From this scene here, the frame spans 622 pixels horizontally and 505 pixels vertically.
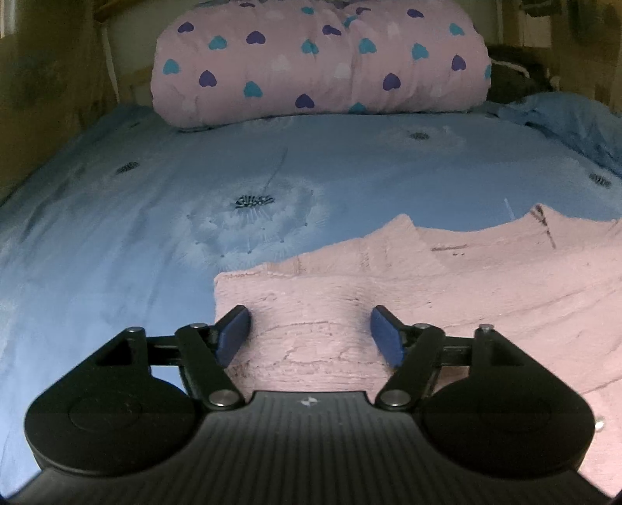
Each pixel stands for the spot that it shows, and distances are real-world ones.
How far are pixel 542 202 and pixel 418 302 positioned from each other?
0.260 m

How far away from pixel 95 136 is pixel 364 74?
896 millimetres

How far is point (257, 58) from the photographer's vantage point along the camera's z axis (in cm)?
55.4

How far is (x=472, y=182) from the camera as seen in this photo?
12.30 inches

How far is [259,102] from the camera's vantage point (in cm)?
60.3

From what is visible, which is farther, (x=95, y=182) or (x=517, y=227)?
(x=95, y=182)

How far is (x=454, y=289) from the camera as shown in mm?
173

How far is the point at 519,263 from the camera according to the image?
186mm

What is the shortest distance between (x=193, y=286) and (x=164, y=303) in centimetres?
3.0

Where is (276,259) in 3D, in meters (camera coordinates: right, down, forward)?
(-0.031, 0.015, 0.241)

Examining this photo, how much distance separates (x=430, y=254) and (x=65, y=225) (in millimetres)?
519

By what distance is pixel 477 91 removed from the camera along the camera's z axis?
1.963 feet

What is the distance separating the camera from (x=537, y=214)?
0.237 meters

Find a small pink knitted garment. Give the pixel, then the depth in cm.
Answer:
(427,279), 18.0 cm

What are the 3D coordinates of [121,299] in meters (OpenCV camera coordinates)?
(-0.175, 0.054, 0.217)

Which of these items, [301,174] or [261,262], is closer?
[261,262]

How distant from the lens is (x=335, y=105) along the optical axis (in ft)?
2.008

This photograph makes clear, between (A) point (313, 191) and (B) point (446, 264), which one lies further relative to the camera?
(A) point (313, 191)

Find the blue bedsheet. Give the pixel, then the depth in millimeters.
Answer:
[155, 233], 294 millimeters

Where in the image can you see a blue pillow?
(563,120)
